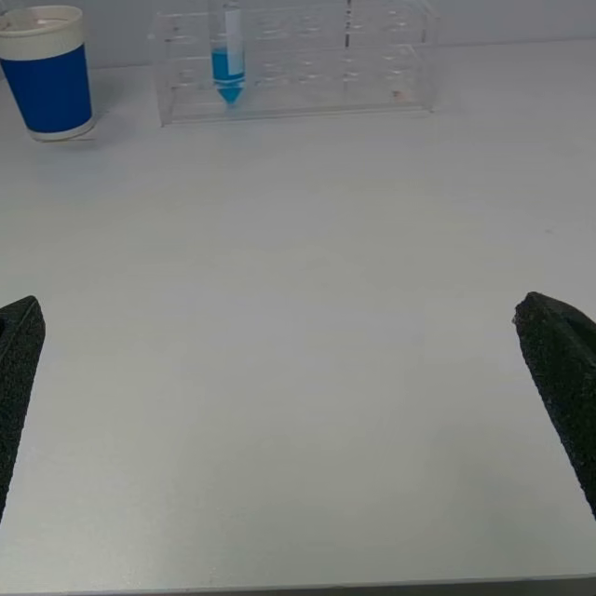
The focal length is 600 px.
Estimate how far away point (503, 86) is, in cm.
54.3
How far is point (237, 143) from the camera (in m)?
0.488
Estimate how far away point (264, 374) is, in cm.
28.9
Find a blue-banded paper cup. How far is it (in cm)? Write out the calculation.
Pixel: (36, 33)
Edges: (6, 77), (87, 69)
Size in the image = √((87 - 6)² + (77 - 69)²) = 81 px
Actual size ≈ 6.5 cm
Distance = focal length · actual size / size in the image = 600 · 6.5 / 81 = 48.1 cm
